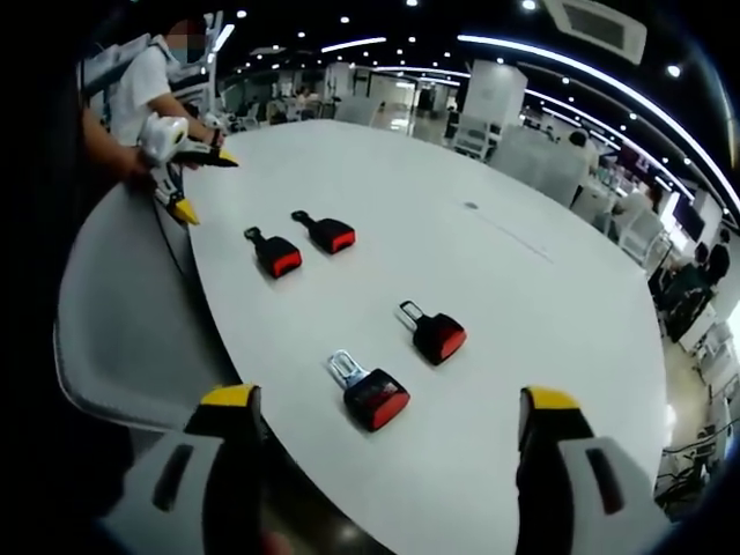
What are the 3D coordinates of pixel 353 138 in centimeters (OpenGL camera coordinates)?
(-12.1, 71.9, -105.5)

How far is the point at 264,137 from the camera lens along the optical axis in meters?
1.071

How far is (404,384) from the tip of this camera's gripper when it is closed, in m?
0.125

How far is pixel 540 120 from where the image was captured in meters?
3.825

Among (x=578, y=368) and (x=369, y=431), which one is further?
(x=578, y=368)

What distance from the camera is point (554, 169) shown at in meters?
0.826

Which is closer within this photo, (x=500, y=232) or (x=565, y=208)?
(x=500, y=232)

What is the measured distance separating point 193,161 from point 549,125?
6.548 m

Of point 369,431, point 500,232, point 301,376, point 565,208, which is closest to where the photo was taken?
point 369,431

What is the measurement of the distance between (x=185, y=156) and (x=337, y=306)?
1.209 feet

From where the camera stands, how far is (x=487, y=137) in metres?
2.500

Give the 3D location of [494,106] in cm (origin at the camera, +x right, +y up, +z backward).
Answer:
(233.6, 353.9, -353.3)

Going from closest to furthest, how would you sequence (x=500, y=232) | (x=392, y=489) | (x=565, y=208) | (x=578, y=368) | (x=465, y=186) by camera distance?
(x=392, y=489) → (x=578, y=368) → (x=500, y=232) → (x=465, y=186) → (x=565, y=208)

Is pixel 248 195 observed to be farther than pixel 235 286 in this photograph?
Yes

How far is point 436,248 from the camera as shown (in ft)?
1.375

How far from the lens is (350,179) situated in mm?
612

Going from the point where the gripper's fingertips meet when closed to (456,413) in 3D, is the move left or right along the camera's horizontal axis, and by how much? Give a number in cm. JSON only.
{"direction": "right", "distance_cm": 7.7}

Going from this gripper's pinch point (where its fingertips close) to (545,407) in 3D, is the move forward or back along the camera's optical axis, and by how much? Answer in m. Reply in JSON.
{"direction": "back", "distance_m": 0.052}

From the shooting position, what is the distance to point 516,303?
344 millimetres

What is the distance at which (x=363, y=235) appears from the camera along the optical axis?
421 mm

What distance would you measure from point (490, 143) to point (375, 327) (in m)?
3.308

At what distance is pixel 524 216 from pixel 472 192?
6.88 inches

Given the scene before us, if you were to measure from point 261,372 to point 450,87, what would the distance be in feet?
21.462

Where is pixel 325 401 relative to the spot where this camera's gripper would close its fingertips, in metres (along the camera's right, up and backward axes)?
(-0.055, -0.054, -0.091)

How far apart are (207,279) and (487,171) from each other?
1059 millimetres

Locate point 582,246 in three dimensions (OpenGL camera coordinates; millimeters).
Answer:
(636, 114, -557)

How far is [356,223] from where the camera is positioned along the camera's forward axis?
1.469 feet
